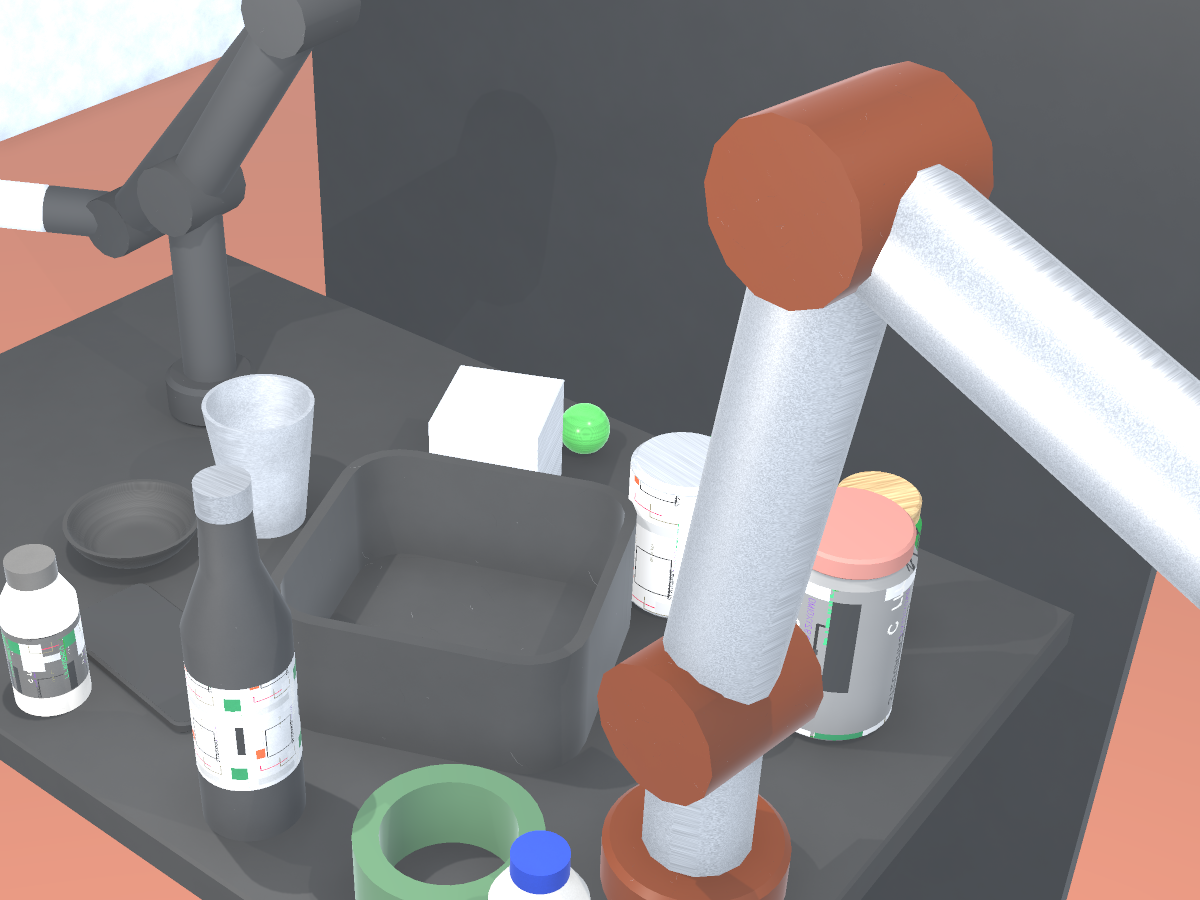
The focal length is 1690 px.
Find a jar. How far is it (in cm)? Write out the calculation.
Location: (859, 611)
Endpoints: (830, 740), (874, 492)
Span in the image = √((874 − 830)² + (740 − 492)²) = 252 px
Real span ≈ 15.7 cm
Distance = focal length × real span ÷ span in the image = 1690 × 15.7 ÷ 252 = 105.3 cm
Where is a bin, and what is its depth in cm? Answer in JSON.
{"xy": [461, 587], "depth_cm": 117.3}
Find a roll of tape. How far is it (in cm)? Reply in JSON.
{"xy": [437, 819], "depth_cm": 96.7}
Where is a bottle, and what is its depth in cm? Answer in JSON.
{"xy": [42, 634], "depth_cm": 102.0}
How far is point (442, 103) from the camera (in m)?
1.534
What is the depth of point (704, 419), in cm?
150.7
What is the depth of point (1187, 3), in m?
1.096
